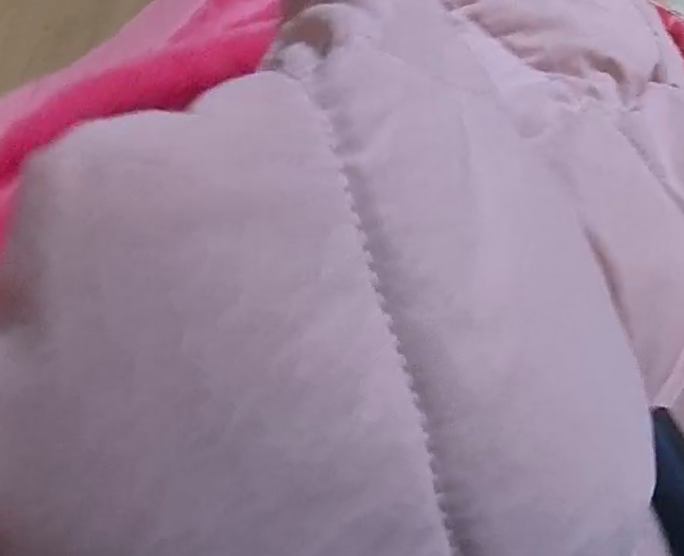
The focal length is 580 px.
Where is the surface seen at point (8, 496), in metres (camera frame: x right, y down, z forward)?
(-0.043, 0.026, 0.060)

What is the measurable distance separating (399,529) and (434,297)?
0.028 m

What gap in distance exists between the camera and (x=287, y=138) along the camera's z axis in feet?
0.264

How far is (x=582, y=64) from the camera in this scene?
0.179 m

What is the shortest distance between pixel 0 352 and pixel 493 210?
71 mm

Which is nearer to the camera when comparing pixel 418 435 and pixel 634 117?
pixel 418 435

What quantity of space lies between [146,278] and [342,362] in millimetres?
25

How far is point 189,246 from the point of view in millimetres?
69

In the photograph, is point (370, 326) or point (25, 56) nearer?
point (370, 326)

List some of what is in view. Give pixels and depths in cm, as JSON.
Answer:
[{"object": "pale pink quilted jacket", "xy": [362, 262], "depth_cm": 7.1}]

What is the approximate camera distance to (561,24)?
0.189 metres

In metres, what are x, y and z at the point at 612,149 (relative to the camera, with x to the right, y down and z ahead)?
(0.075, -0.037, 0.149)

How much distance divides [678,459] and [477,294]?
1.97 inches

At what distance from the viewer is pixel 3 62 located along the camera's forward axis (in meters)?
0.323

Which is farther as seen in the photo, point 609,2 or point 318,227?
point 609,2

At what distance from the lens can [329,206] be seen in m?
0.074

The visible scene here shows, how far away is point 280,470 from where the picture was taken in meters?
0.061

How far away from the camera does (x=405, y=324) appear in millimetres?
69
